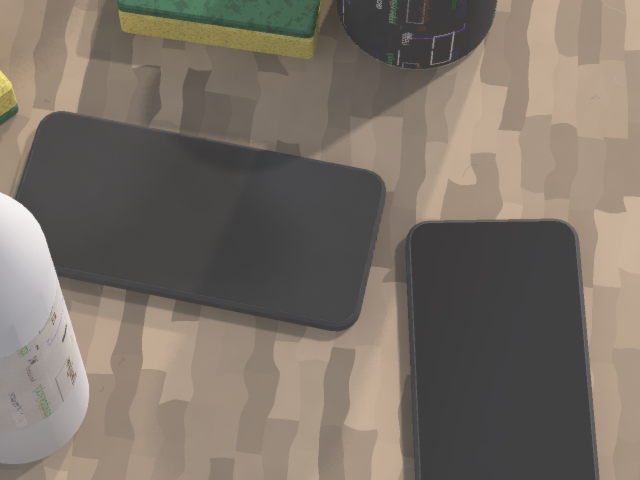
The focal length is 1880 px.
1. Compute the depth of the phone at (204, 219) in camera coordinates. Report lengths in centimeters. Answer in JSON.
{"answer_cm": 82.1}
2. Distance between the phone at (204, 219) and pixel (315, 167) please
Report lengths in centimeters. Answer in JSON.
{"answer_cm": 5.5}
3. Find the real distance, not the image one, between pixel (52, 241) and pixel (578, 354). Report lengths in centimeters. Answer in JSON.
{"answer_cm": 23.1}
4. Pixel (502, 438): less than 61 centimeters from camera? Answer in JSON.
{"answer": false}
5. Calculate the distance from pixel (502, 438) to pixel (143, 267). Report lengths in centimeters. Answer in JSON.
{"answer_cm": 17.0}
